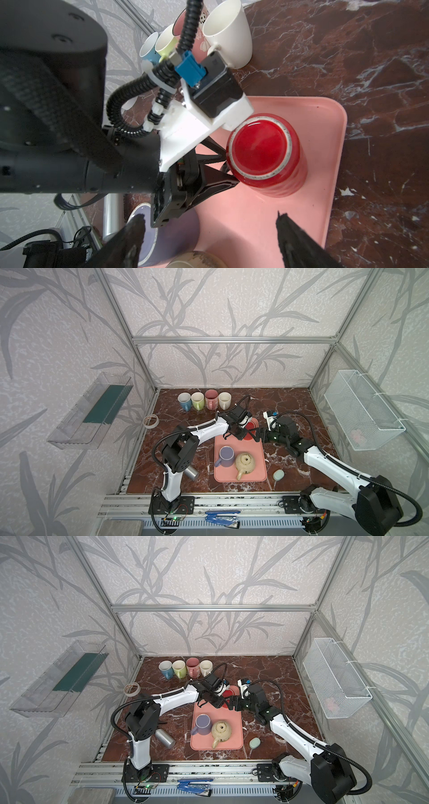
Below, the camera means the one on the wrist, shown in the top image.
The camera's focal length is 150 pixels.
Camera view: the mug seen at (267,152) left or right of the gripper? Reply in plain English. I'm going with right.
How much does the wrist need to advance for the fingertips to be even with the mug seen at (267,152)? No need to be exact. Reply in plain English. That'd be 7 centimetres.
